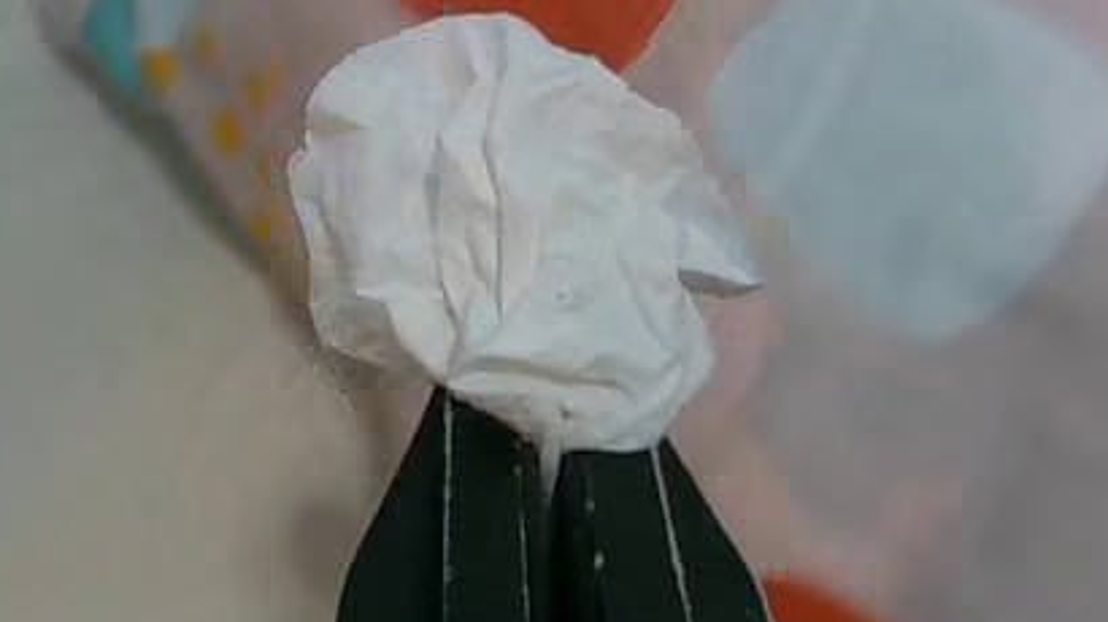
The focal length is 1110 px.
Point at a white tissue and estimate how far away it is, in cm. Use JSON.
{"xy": [512, 220], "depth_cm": 9.8}
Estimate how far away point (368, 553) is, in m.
0.077
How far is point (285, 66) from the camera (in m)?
0.257
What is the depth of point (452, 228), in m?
0.099
